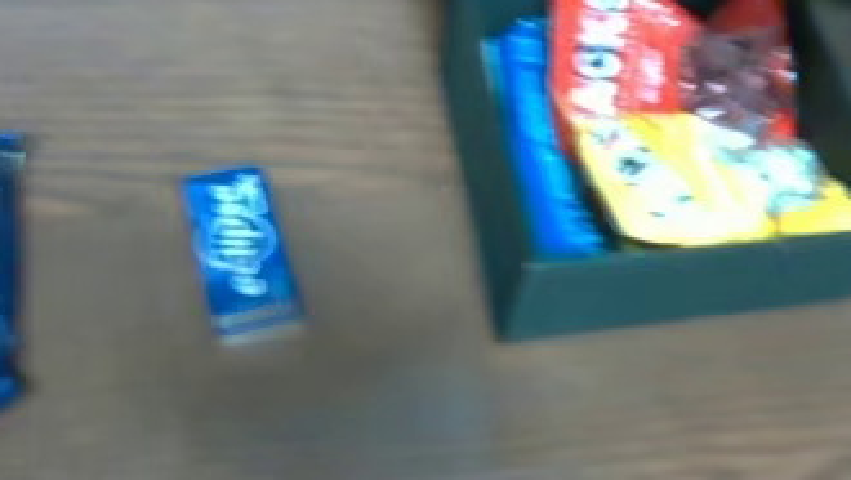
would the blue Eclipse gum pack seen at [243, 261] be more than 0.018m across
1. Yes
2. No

1

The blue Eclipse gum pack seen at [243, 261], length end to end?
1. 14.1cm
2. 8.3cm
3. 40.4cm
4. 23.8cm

2

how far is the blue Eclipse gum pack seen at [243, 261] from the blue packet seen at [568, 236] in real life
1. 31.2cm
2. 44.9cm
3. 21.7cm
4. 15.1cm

4

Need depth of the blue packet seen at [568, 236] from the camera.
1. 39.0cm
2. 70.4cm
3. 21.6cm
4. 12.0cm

1

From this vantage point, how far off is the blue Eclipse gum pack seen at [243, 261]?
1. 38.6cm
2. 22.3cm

1

